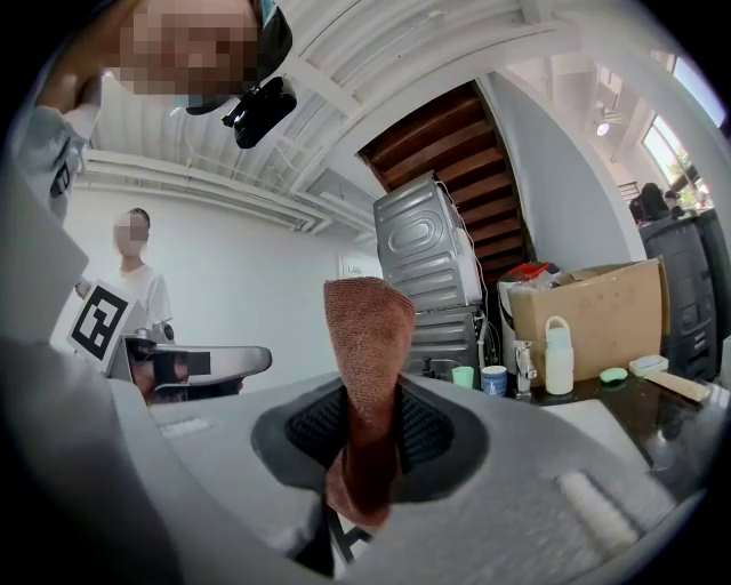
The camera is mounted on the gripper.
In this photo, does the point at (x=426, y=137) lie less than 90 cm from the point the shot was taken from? no
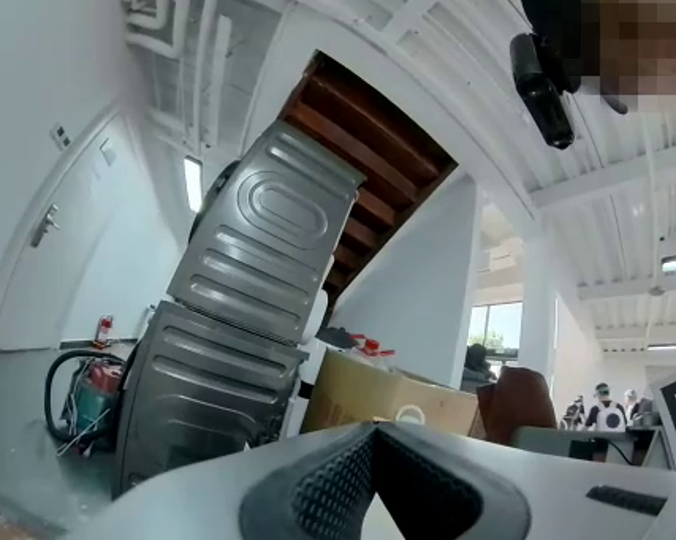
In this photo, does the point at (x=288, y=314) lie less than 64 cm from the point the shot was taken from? no
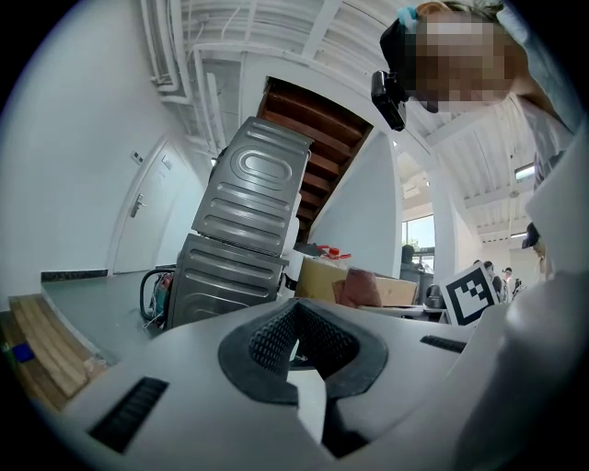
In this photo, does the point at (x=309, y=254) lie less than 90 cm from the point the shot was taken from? no
